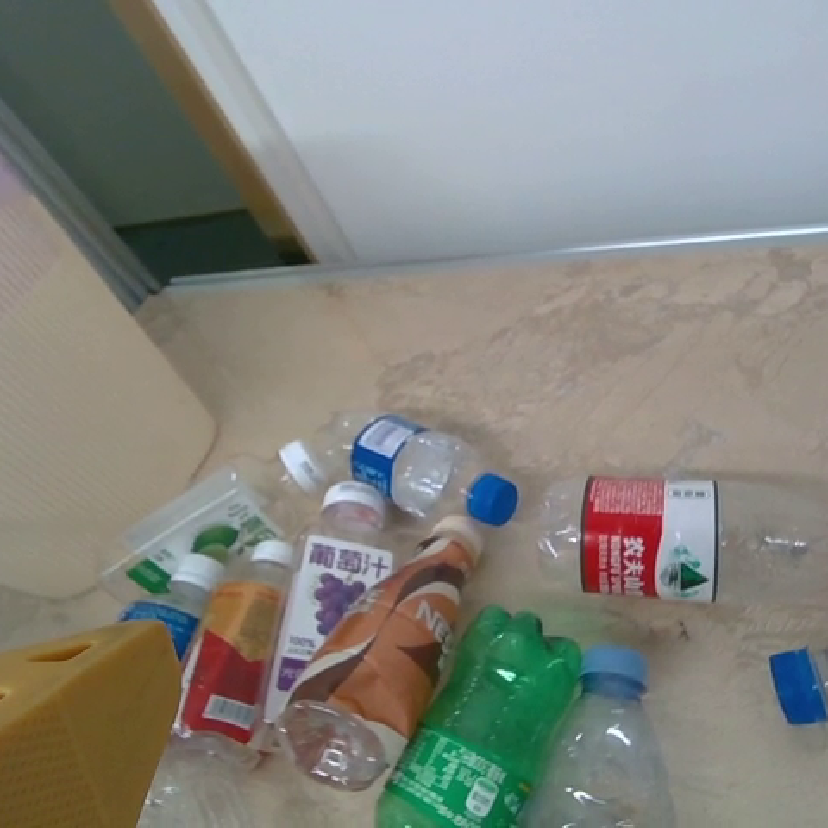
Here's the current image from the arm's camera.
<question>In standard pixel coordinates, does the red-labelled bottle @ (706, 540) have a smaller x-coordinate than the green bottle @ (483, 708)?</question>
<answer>no</answer>
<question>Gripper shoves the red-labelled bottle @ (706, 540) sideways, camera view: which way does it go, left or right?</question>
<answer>right</answer>
